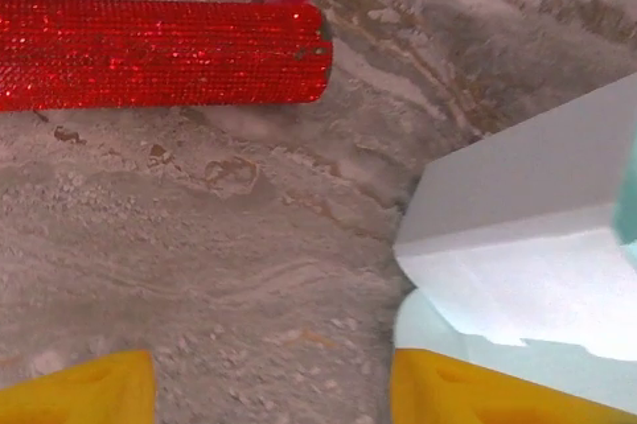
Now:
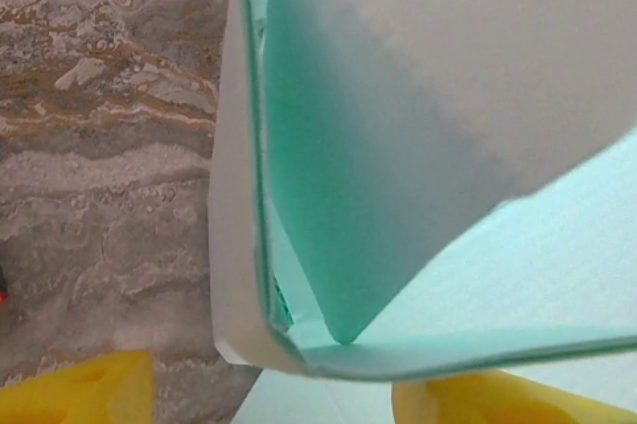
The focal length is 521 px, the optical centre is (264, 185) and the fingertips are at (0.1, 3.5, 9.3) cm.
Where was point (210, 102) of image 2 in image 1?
[447, 76]
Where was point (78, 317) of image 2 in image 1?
[327, 140]
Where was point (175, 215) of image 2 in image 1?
[400, 122]
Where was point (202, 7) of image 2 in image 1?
[467, 21]
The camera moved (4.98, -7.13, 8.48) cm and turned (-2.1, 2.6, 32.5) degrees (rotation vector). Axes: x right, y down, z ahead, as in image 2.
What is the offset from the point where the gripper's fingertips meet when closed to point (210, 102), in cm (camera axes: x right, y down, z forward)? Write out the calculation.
In image 1: (447, 76)
Lens distortion: small
With the camera's turn undone = (447, 76) rotated by (2.1, -2.6, -32.5) degrees = (332, -17)
Disparity in x = 332 - 210 = 122 px
Pixels from centre = 332 - 264 = 68 px
Depth = (focal length * move right - pixels from centre * move ahead) / disparity = (521 * 4.98 - 68 * 8.48) / 122 = (2594.58 - 576.64) / 122 = 2017.94 / 122 = 16.5 cm
Right of the camera = (x - centre x) * depth / focal length = (210 - 264) * 16.5 / 521 = -1.7 cm
Down from the camera = (y - centre y) * depth / focal length = (102 - 185) * 16.5 / 521 = -2.6 cm
Offset = (right, down, depth) - fingertips = (-1.7, -2.6, 16.5) - (0.1, 3.5, 9.3) = (-1.8, -6.1, 7.2) cm
Is that point where the fingertips would close? no
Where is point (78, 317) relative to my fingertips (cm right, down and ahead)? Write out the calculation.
In image 1: (327, 140)
Lens distortion: small
With the camera's turn undone = (327, 140) rotated by (2.1, -2.6, -32.5) degrees = (265, 101)
Disparity in y = 101 - 317 = -216 px
Pixels from centre = 101 - 185 = -84 px
Depth = (focal length * move down - pixels from centre * move ahead) / disparity = (521 * (-7.13) - (-84) * 8.48) / (-216) = (-3714.73 - (-712.32)) / (-216) = -3002.41 / (-216) = 13.9 cm
Right of the camera = (x - centre x) * depth / focal length = (78 - 264) * 13.9 / 521 = -5.0 cm
Down from the camera = (y - centre y) * depth / focal length = (317 - 185) * 13.9 / 521 = 3.5 cm
Offset = (right, down, depth) - fingertips = (-5.0, 3.5, 13.9) - (0.1, 3.5, 9.3) = (-5.1, 0.0, 4.6) cm
Is that point where the fingertips would close? no
